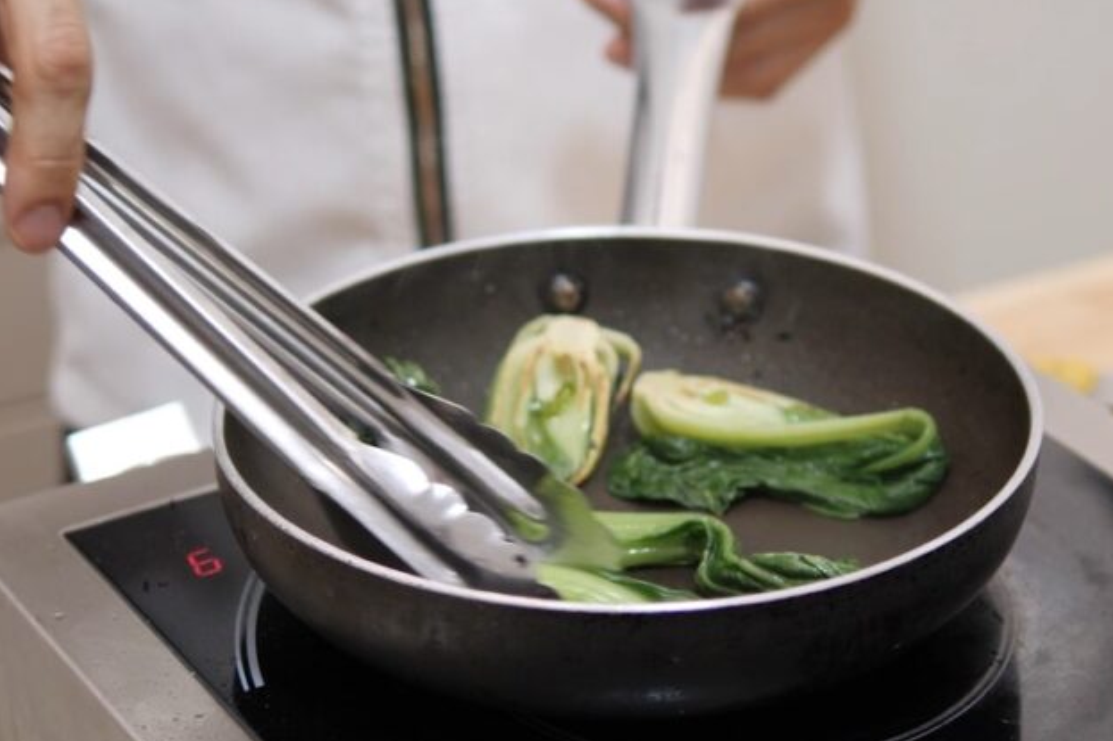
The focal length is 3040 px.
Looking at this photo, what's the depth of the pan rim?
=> 0.80 meters
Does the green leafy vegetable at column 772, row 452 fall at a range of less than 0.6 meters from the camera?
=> no
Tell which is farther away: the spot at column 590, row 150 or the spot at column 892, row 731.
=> the spot at column 590, row 150
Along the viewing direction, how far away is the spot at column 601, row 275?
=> 1.04 meters
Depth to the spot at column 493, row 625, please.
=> 0.80 meters
